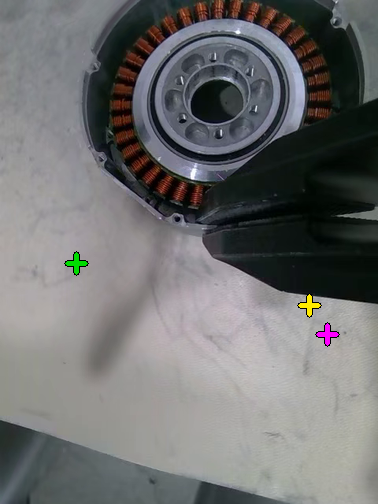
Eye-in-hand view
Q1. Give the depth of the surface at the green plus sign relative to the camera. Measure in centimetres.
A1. 13.2

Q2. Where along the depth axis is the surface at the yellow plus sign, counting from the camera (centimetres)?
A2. 11.9

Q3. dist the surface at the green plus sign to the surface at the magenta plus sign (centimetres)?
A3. 10.4

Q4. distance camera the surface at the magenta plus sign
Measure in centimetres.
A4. 11.7

